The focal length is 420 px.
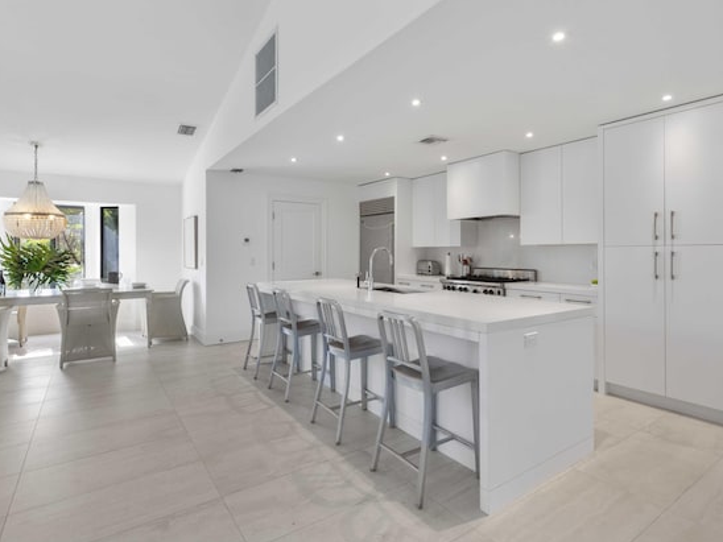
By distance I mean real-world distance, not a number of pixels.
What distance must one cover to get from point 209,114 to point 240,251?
1782 millimetres

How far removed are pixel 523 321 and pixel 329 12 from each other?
2197mm

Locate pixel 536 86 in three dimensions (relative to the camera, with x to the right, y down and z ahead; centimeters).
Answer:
(117, -123, 276)

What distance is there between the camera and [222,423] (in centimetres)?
306

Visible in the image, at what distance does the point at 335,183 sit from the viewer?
21.7 ft

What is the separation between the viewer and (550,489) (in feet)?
7.18

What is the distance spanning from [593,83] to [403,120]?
55.1 inches

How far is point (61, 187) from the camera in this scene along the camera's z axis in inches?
262

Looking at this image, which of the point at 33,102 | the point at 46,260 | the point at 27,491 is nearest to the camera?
the point at 27,491

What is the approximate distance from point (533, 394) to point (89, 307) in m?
4.73

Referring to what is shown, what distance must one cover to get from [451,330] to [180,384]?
2963mm

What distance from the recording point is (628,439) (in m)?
2.77

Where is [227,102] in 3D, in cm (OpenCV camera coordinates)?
(-150, -190, 468)

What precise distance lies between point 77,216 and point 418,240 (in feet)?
19.7

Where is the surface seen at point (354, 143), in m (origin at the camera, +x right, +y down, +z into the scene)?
(-0.07, -1.29, 4.19)

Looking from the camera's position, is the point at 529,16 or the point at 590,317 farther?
the point at 590,317

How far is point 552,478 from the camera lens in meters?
2.29

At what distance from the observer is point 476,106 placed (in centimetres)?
314

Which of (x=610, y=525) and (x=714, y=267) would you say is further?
(x=714, y=267)

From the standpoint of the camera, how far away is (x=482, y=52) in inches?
87.7

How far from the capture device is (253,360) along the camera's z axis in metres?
4.78

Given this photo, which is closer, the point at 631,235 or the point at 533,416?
the point at 533,416

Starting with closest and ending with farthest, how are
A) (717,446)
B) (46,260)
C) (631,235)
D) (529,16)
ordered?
(529,16)
(717,446)
(631,235)
(46,260)
